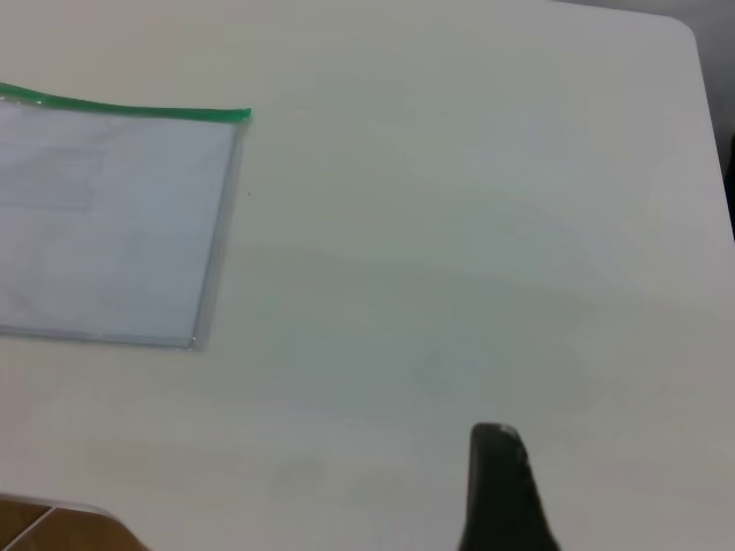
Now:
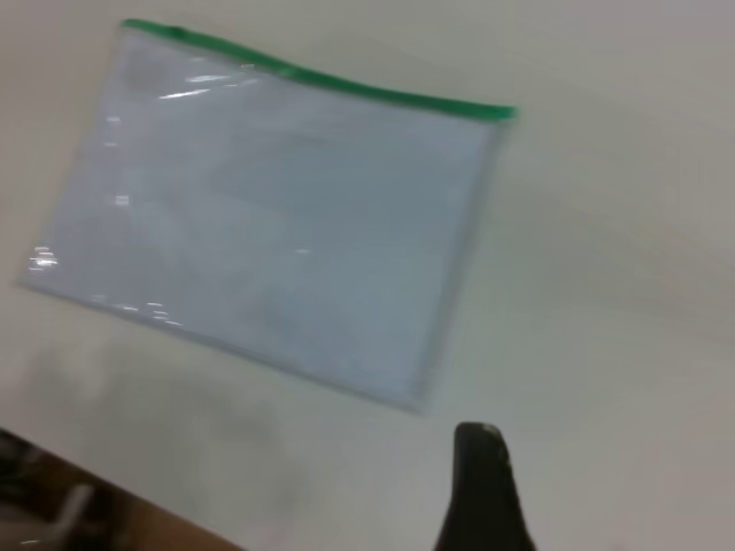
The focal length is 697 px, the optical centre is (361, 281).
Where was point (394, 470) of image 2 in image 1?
[190, 386]
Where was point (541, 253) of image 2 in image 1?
[287, 204]
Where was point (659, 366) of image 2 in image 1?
[388, 268]
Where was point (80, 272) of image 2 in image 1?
out of view
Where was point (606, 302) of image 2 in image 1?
[342, 231]
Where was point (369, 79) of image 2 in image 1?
[120, 94]
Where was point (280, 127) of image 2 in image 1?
[42, 137]
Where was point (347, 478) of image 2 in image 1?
[148, 402]
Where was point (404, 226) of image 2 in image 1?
[170, 200]
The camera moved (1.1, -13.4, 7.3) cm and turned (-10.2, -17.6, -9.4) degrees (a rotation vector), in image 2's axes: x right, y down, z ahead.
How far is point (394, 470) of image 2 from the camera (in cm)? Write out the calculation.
Match in image 1: (190, 386)
Lens distortion: small
Without the rotation = (190, 386) rotated by (10.2, 17.6, 9.4) degrees = (403, 249)
Parallax in y = 249 − 470 = -221 px
Pixels from centre = 249 − 281 = -32 px
Depth = (focal length × move down − pixels from centre × move ahead) / parallax = (697 × (-13.4) − (-32) × 7.3) / (-221) = (-9339.8 − (-233.6)) / (-221) = -9106.2 / (-221) = 41.2 cm
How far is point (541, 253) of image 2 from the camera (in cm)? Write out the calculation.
Match in image 1: (287, 204)
Lens distortion: small
Without the rotation = (287, 204) rotated by (10.2, 17.6, 9.4) degrees = (529, 78)
Parallax in y = 78 − 253 = -175 px
Pixels from centre = 78 − 281 = -203 px
Depth = (focal length × move down − pixels from centre × move ahead) / parallax = (697 × (-13.4) − (-203) × 7.3) / (-175) = (-9339.8 − (-1481.9)) / (-175) = -7857.9 / (-175) = 44.9 cm
